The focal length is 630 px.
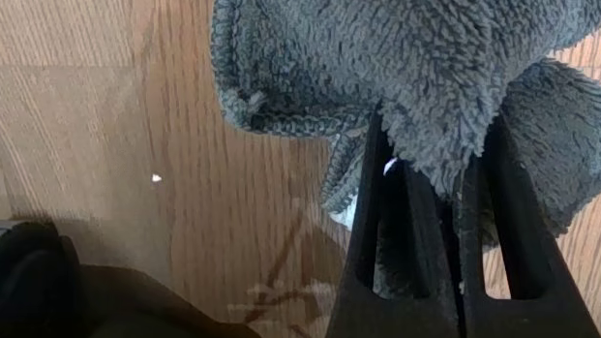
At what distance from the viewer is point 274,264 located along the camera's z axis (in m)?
0.556

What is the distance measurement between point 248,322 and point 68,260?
0.545ft

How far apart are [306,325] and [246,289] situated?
0.213 ft

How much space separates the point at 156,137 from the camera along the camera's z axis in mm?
516

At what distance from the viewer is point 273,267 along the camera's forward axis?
559mm

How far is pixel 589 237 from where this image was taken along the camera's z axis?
0.502m

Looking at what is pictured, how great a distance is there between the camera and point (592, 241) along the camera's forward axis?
19.79 inches

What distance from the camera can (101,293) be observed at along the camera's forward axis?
1.979 feet

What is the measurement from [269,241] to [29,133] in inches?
8.31

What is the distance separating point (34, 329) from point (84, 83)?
0.200 meters

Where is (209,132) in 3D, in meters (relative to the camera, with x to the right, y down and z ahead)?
(-0.071, -0.030, 0.506)

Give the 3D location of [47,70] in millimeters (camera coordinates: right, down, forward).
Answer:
(-192, -77, 502)

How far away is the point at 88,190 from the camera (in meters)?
0.550

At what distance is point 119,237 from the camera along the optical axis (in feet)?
1.868

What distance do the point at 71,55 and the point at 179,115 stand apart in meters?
0.090

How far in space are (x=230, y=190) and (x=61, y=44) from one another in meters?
0.169

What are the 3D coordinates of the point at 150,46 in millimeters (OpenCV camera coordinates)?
(-111, -92, 478)

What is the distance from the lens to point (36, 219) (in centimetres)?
57.5
